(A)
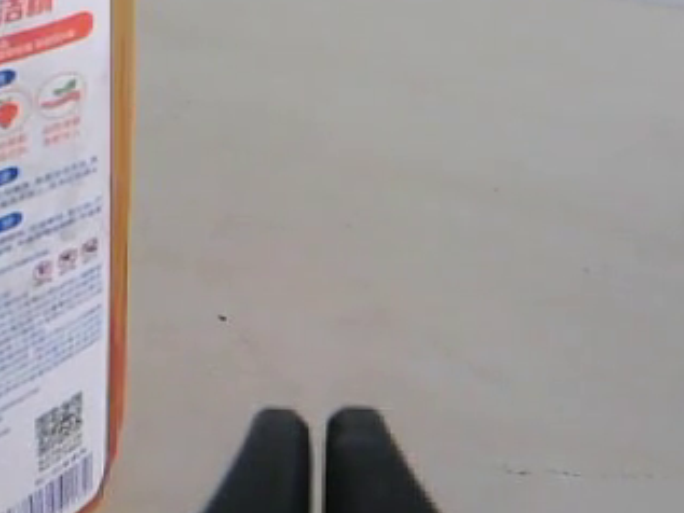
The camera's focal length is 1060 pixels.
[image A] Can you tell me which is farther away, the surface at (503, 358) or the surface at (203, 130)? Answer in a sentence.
Comparing the surface at (503, 358) with the surface at (203, 130), the object at greater depth is the surface at (203, 130).
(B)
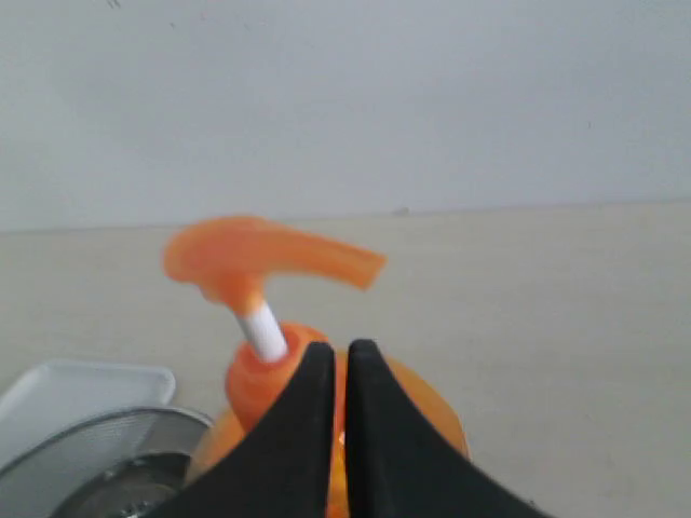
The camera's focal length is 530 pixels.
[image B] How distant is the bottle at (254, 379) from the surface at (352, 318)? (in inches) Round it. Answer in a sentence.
distance from the surface at (352, 318) to the bottle at (254, 379) is roughly 15 inches
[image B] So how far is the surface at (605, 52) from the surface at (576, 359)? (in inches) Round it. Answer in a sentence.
The surface at (605, 52) and the surface at (576, 359) are 11 inches apart.
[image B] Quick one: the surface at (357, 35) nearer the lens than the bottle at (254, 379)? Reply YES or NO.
NO
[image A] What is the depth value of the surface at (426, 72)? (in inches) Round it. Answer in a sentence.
The surface at (426, 72) appears at a camera distance of 21 inches.
